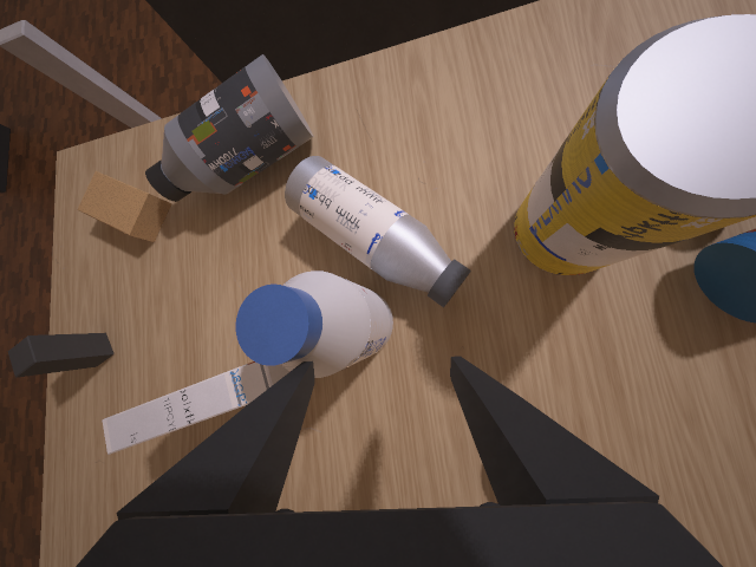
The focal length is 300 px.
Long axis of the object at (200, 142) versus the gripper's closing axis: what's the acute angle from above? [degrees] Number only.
26

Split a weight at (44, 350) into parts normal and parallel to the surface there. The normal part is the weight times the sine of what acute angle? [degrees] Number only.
0

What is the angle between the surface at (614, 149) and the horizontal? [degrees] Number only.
45

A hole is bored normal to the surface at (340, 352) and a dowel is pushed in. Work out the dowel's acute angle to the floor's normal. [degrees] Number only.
61

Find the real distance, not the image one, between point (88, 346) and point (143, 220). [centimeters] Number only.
11.9

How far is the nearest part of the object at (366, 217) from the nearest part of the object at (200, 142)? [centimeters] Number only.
2.6

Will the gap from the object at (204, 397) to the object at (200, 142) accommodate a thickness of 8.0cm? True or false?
True.

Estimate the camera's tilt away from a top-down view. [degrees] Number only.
14

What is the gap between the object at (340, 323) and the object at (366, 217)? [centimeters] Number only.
1.2

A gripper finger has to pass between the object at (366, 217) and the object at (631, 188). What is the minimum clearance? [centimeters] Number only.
3.9

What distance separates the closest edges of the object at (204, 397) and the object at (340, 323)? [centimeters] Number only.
0.6

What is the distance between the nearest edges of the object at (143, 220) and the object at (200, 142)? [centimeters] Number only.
2.2

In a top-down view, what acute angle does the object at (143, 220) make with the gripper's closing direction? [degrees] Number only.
26

